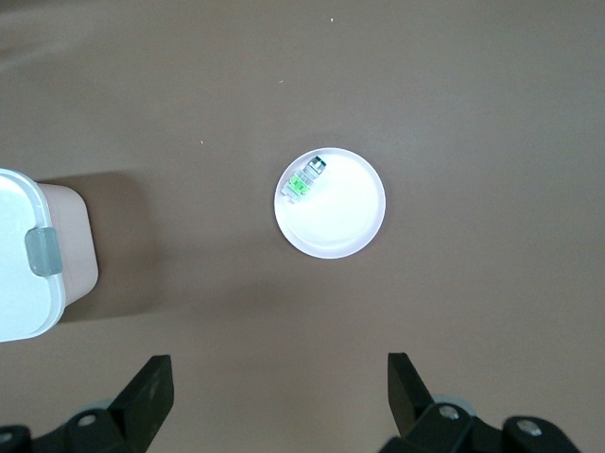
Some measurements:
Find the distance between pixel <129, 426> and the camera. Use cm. The depth is 11.4 cm.
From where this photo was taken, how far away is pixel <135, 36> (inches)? Approximately 23.6 in.
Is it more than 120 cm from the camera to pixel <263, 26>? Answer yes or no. no
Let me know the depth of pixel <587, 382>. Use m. It's about 0.644 m away.
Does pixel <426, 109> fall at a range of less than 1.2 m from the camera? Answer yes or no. yes
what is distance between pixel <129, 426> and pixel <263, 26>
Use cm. ~61.9 cm
